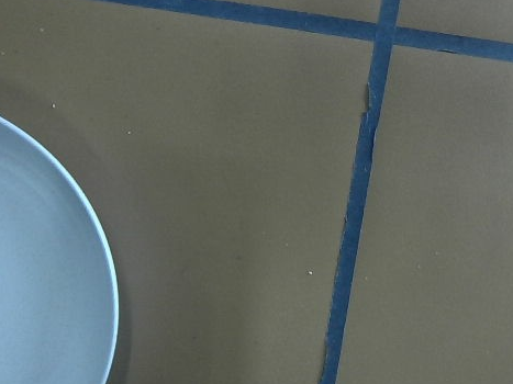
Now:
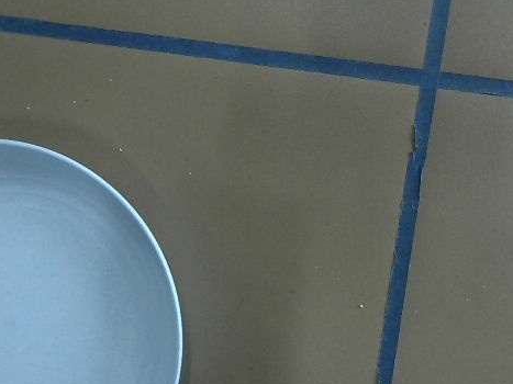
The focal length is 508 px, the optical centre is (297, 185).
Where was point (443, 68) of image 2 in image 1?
[399, 23]
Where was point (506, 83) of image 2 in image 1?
[465, 40]
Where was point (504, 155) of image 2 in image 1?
[461, 116]
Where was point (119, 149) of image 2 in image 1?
[52, 106]
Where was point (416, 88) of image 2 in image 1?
[371, 44]
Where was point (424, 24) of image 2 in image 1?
out of view
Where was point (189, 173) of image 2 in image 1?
[128, 133]
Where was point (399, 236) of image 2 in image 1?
[350, 200]
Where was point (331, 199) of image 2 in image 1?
[279, 161]
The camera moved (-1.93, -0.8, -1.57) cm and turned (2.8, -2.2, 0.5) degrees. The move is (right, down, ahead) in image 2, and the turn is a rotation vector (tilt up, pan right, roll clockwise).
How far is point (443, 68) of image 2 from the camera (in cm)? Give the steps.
Match in image 1: (399, 23)
Lens distortion: small
Without the rotation = (399, 23) rotated by (-2.8, 2.2, -0.5) degrees = (417, 48)
Disparity in x = 417 - 443 = -26 px
Pixels from centre = 417 - 297 = 120 px
Depth = (focal length * move right - pixels from centre * move ahead) / disparity = (508 * (-1.93) - 120 * (-1.57)) / (-26) = (-980.44 - (-188.4)) / (-26) = -792.04 / (-26) = 30.5 cm
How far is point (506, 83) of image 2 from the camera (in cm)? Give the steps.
Match in image 1: (465, 40)
Lens distortion: small
Without the rotation = (465, 40) rotated by (-2.8, 2.2, -0.5) degrees = (483, 63)
Disparity in x = 483 - 506 = -23 px
Pixels from centre = 483 - 297 = 186 px
Depth = (focal length * move right - pixels from centre * move ahead) / disparity = (508 * (-1.93) - 186 * (-1.57)) / (-23) = (-980.44 - (-292.02)) / (-23) = -688.42 / (-23) = 29.9 cm
